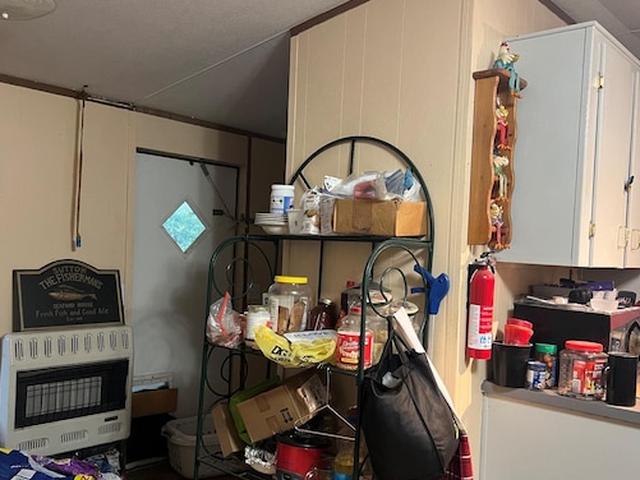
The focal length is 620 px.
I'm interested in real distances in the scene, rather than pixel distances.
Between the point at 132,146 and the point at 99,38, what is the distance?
0.88 metres

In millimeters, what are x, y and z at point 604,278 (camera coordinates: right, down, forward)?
(1270, 175, 2754)

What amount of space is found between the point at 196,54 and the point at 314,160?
79 centimetres

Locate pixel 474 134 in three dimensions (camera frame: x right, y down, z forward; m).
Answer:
(0.48, -0.33, 1.94)

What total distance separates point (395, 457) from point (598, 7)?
1.90 m

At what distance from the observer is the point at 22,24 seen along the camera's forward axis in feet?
7.75

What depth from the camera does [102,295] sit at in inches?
125

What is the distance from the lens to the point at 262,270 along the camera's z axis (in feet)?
13.0

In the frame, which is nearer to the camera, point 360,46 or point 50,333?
point 360,46

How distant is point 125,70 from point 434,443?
2.16 metres

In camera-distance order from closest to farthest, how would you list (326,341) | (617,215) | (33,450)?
(326,341)
(617,215)
(33,450)

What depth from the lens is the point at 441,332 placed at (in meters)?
1.96

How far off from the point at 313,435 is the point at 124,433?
1.51 metres

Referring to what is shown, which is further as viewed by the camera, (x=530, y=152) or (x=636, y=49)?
(x=636, y=49)

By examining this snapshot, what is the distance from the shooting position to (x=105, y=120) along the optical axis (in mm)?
3209

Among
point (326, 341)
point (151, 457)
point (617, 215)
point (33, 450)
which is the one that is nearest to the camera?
point (326, 341)

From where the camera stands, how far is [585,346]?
1.91 metres

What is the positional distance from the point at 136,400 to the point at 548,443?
7.36ft

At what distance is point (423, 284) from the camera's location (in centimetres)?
201

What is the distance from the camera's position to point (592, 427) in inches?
72.5

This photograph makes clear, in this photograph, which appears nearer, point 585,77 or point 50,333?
point 585,77

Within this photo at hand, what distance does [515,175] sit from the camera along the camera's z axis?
6.71 feet

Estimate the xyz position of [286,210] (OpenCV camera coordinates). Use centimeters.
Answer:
(-12, -10, 217)
